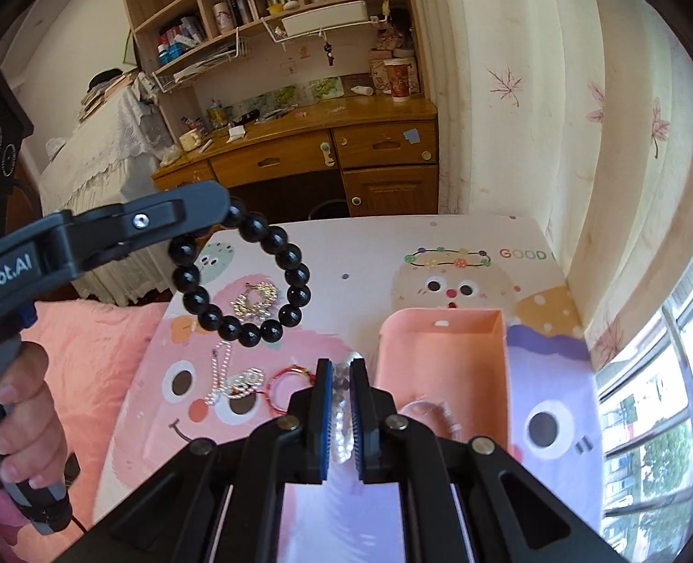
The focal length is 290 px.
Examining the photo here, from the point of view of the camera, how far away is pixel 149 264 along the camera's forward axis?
1.269m

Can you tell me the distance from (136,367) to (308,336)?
1.738 ft

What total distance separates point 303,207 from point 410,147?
62.4cm

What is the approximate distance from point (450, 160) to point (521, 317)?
21.60 inches

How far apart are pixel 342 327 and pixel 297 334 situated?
0.198 feet

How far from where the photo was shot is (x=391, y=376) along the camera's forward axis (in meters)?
0.293

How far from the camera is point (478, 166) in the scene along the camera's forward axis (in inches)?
16.72

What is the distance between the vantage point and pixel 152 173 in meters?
1.061

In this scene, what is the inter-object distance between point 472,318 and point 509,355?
0.067m

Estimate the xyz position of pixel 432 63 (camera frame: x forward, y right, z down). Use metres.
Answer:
(0.686, 0.284, -0.713)

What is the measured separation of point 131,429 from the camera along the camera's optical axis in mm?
287

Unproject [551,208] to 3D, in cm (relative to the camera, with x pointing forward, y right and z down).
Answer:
(35.6, 33.0, -12.2)

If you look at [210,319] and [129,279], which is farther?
[129,279]

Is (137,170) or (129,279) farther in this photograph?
(129,279)

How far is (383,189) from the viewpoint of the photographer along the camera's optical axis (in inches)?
37.72

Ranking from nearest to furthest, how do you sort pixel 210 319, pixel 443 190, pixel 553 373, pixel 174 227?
1. pixel 174 227
2. pixel 210 319
3. pixel 553 373
4. pixel 443 190

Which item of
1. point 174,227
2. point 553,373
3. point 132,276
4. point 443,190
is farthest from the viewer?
point 132,276

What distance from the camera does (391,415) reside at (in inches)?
3.19

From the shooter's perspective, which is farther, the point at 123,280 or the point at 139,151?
the point at 123,280

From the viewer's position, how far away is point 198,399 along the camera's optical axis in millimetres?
314

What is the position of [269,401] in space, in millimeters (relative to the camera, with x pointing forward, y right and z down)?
(299, -90, 139)

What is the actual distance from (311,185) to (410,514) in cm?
117.3

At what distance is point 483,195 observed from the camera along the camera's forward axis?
1.491ft
